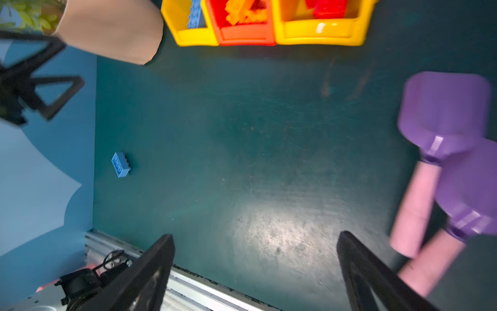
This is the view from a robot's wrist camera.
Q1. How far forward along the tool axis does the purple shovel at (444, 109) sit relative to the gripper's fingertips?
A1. 0.120 m

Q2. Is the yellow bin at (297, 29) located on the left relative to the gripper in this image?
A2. No

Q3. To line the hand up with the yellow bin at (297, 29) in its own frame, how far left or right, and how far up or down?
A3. 0.073 m right and 0.112 m up

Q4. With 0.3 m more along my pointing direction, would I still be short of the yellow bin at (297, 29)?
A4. No

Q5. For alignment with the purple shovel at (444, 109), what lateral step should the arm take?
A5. 0.214 m right

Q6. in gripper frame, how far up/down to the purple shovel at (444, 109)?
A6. 0.034 m up

